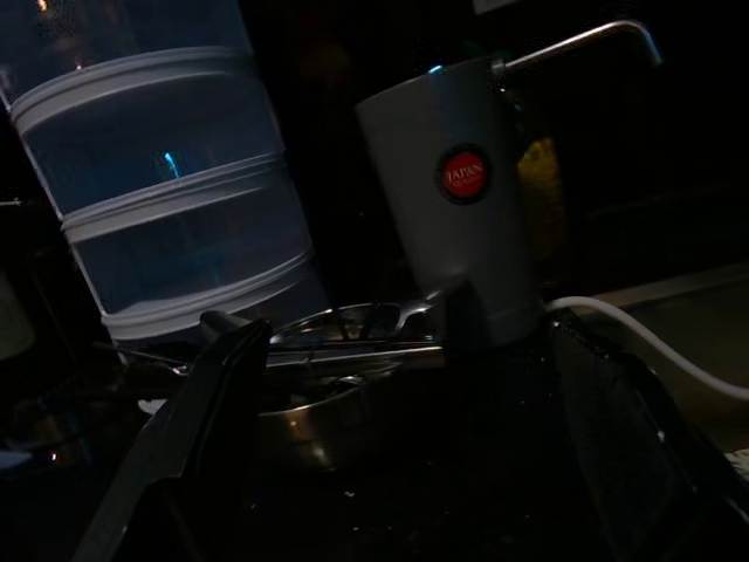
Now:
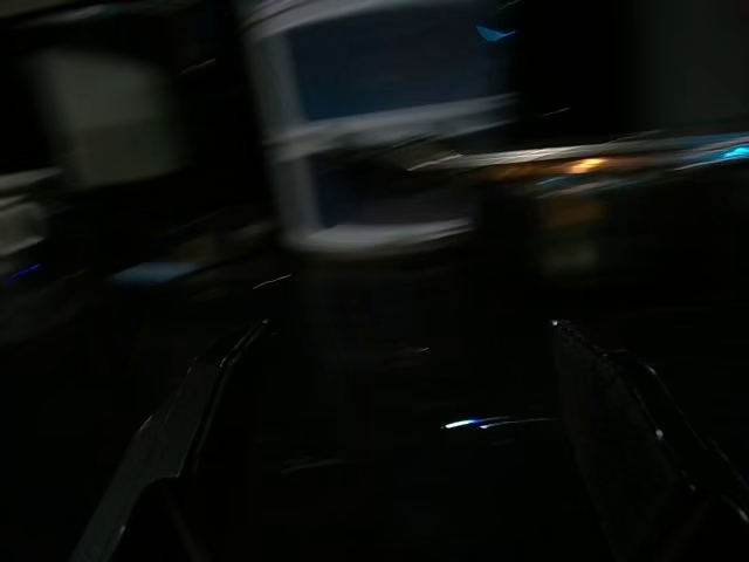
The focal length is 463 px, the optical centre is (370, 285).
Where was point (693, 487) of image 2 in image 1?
on the gripper
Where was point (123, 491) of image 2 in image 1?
on the gripper
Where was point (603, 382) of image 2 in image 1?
on the gripper
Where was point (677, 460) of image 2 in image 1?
on the gripper
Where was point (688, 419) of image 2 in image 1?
on the gripper
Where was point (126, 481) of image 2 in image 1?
on the gripper
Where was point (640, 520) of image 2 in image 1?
on the gripper
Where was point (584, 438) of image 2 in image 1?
on the gripper
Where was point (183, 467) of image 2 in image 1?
on the gripper
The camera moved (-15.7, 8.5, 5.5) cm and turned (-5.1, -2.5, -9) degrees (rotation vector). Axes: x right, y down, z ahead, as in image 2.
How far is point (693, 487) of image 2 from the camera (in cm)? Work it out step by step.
Match in image 1: it moves with the camera, so can't triangulate
Depth by eye ≈ 6.2 cm
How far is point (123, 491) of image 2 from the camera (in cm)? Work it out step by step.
Match in image 1: it moves with the camera, so can't triangulate
Depth by eye ≈ 6.2 cm
